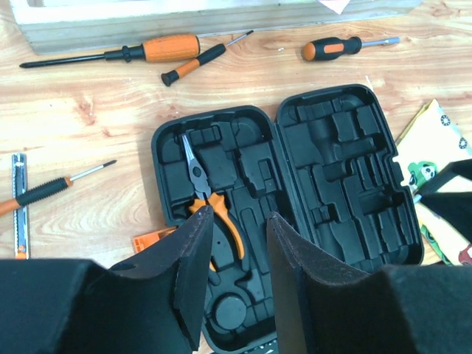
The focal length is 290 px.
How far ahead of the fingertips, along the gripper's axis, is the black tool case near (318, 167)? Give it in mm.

162 mm

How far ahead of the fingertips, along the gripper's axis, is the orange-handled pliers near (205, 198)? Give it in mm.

102 mm

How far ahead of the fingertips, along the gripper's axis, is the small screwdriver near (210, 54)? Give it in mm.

260 mm

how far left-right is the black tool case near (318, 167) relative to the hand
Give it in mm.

94 mm to the right

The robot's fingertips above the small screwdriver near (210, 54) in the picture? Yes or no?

no

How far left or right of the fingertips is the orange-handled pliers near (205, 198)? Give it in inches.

1.6 in to the left

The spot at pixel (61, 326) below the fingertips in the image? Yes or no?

yes

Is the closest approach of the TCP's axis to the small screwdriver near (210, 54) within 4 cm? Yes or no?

no

